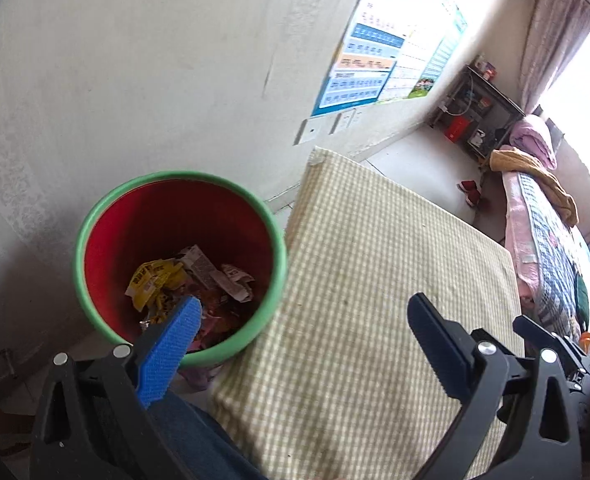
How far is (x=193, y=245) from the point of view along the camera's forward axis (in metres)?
0.413

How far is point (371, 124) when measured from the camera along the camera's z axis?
3.260 feet

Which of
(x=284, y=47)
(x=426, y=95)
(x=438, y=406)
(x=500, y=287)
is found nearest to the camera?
(x=438, y=406)

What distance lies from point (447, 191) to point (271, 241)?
1543 millimetres

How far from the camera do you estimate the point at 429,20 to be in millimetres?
565

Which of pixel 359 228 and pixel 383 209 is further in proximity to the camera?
pixel 383 209

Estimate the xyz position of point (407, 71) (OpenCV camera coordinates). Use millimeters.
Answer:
(465, -693, 816)

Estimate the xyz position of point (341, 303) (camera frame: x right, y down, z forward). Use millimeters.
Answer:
(56, 78, 304)

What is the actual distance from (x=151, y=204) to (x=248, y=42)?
0.295m

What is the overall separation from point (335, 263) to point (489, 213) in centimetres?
126.6

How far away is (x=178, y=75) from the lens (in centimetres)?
28.3

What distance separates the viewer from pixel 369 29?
46.1cm

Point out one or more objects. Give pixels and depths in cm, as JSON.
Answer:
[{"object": "bin", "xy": [100, 213], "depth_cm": 23.9}]

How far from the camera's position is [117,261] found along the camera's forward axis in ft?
1.000

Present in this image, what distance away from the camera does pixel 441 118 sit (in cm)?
195.4

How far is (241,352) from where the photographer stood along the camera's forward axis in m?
0.245

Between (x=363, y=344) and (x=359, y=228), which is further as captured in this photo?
(x=359, y=228)

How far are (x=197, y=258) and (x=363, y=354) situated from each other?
300 mm
